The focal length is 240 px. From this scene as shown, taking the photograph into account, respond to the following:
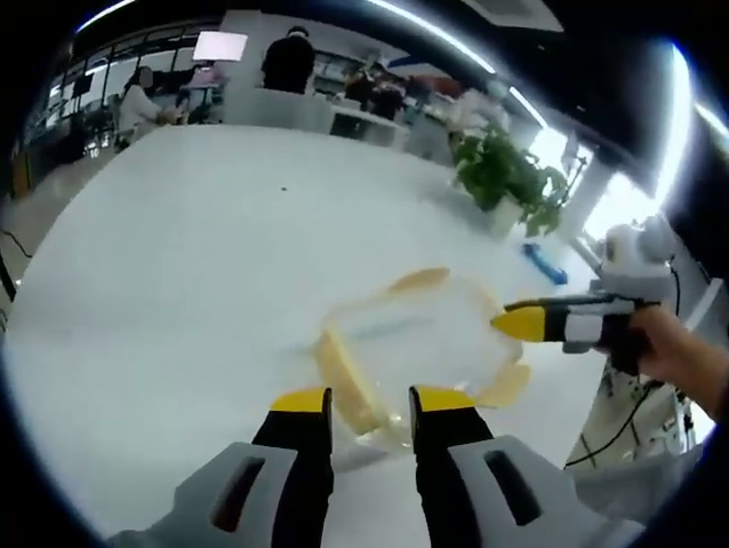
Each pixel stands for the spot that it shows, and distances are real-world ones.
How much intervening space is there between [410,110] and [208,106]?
3.022 m

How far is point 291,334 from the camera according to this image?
0.210 meters

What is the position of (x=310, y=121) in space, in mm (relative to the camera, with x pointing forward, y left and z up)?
(824, 223, 611)

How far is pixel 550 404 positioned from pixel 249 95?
117.2 cm

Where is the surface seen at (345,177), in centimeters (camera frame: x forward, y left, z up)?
(54.7, 4.6, 22.9)

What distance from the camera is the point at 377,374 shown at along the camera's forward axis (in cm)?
20.6

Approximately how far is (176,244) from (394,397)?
0.982 ft

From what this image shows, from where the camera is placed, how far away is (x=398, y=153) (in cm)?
103.9

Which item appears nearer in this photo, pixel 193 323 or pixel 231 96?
pixel 193 323

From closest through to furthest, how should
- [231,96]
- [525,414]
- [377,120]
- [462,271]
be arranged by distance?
[525,414]
[462,271]
[231,96]
[377,120]

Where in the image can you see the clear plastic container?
(427,331)

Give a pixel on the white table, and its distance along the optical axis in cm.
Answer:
(193, 261), 22.6 cm

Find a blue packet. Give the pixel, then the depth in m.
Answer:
[544, 261], 0.583 m

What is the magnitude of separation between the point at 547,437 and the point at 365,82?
3918mm

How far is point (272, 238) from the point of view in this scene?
299 millimetres

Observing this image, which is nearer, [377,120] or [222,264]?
[222,264]

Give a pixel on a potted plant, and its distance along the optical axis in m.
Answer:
[507, 176], 0.503 m

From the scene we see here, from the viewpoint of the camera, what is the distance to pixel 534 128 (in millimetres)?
3238

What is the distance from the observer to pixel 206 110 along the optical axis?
85.91 inches

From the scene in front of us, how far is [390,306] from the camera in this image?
0.278m

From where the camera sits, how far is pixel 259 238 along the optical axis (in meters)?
0.291
